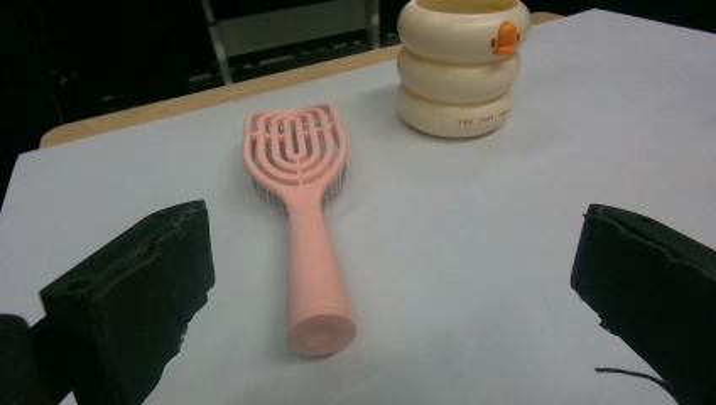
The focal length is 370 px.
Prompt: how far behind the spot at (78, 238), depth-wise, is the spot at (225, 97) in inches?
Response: 8.1

